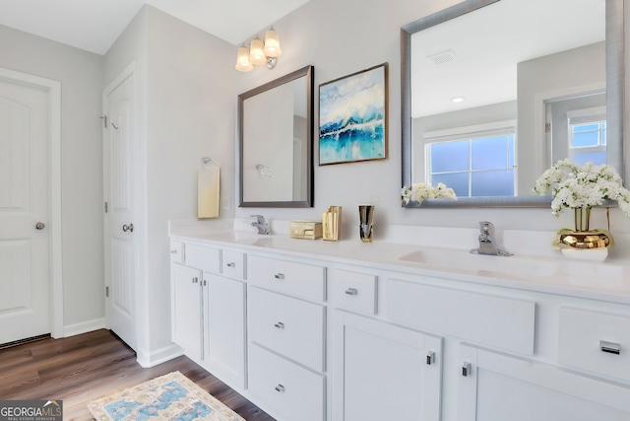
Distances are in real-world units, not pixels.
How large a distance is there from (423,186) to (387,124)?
0.39 m

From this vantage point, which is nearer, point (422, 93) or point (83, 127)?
point (422, 93)

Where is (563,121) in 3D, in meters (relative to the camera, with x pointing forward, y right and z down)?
(1.20, 0.95, -0.34)

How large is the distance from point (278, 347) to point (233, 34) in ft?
7.39

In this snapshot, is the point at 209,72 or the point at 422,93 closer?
the point at 422,93

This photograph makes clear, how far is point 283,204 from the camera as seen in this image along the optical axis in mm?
2162

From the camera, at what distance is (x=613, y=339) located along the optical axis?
2.40 ft

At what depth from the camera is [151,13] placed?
207cm

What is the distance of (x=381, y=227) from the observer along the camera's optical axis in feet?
5.52

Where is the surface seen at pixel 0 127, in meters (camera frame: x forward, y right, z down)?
(2.33, -2.34, -0.61)

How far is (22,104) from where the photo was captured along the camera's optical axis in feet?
7.95

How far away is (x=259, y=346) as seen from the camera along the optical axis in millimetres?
1573

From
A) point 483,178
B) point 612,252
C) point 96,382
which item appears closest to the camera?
point 612,252

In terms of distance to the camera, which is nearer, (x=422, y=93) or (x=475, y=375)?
(x=475, y=375)

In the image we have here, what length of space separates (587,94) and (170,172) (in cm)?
228

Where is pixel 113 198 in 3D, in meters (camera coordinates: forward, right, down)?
(2.57, -1.65, -0.10)

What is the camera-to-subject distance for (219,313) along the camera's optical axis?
5.94ft

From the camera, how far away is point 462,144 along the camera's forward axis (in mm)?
1455

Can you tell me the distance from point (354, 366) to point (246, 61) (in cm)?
204

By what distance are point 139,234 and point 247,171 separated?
881 mm

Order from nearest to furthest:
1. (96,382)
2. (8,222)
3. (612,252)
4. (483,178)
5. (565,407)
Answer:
(565,407) → (612,252) → (483,178) → (96,382) → (8,222)

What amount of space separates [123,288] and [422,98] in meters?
2.51

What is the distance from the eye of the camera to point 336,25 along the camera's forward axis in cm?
187
